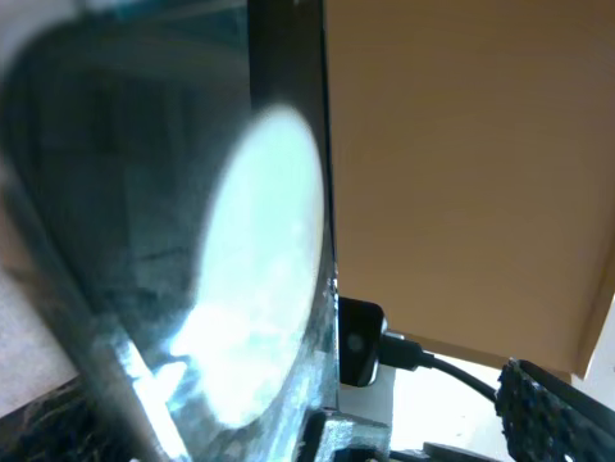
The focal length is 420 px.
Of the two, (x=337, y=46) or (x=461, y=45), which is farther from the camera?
(x=337, y=46)

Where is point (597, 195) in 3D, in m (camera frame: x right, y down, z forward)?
(0.602, -0.073, 0.821)

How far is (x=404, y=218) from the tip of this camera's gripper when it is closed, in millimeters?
874

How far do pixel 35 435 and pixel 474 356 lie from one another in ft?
3.31

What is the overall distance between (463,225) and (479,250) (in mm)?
69

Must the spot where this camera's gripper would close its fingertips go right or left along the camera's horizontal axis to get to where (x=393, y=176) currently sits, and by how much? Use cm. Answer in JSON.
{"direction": "right", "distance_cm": 19.0}

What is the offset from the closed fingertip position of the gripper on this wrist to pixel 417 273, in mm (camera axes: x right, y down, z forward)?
(251, 66, 860)

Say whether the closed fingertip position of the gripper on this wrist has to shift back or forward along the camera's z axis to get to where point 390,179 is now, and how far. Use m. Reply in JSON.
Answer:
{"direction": "forward", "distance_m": 0.834}

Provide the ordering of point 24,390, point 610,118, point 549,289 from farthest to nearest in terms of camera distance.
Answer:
point 549,289 → point 610,118 → point 24,390

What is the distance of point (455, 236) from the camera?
91.5 centimetres

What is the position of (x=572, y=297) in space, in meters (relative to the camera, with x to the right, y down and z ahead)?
(0.578, 0.144, 0.869)

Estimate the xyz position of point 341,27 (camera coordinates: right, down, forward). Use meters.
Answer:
(0.074, -0.438, 0.892)

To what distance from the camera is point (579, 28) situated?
777mm

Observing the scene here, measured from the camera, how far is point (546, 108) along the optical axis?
32.06 inches

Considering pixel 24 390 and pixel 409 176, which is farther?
pixel 409 176

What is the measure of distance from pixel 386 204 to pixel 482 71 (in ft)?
1.12

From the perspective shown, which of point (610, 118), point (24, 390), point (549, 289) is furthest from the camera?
point (549, 289)

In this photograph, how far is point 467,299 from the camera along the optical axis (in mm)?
936

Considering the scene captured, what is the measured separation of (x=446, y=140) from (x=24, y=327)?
2.646 feet

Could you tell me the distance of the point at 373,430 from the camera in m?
0.15

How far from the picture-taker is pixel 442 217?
91.5 centimetres

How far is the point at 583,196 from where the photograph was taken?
0.83 meters

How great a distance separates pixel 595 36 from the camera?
77.2 centimetres

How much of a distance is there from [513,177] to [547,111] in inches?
5.81

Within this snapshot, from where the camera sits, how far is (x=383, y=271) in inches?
38.32

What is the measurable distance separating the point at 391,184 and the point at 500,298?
35.7 cm
